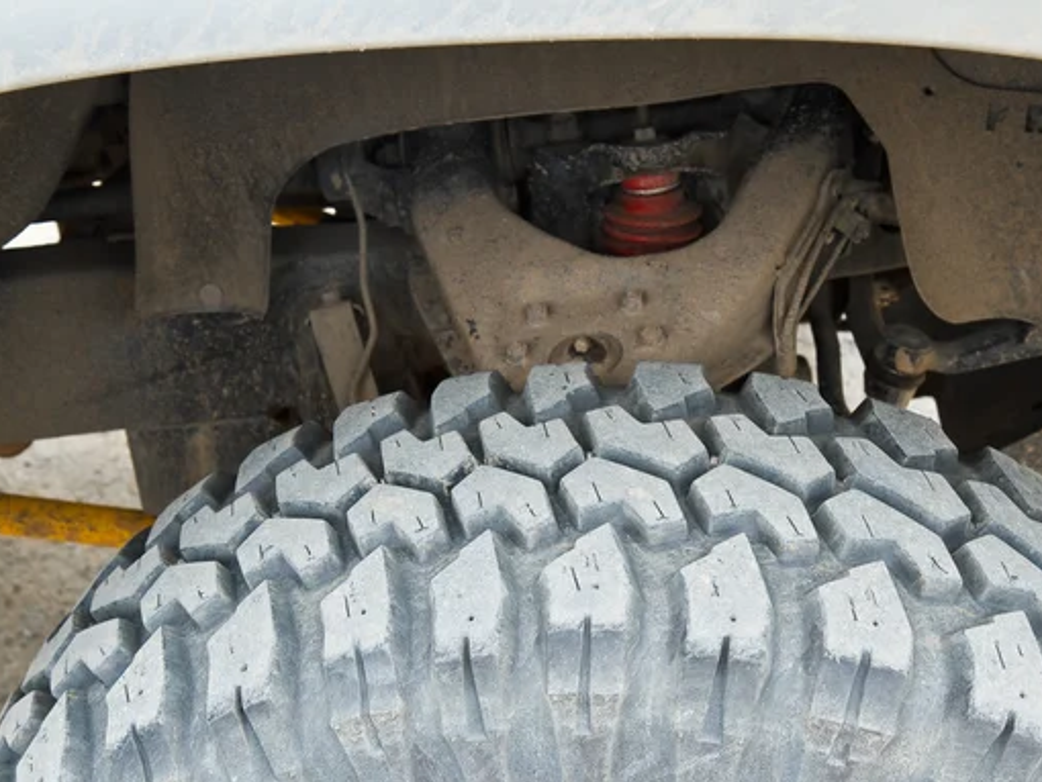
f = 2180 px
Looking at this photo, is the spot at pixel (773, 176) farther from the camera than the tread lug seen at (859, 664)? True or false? True
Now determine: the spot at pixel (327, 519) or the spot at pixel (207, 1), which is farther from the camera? spot at pixel (327, 519)
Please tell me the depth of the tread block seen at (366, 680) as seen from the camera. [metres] 0.81
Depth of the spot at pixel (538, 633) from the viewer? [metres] 0.81
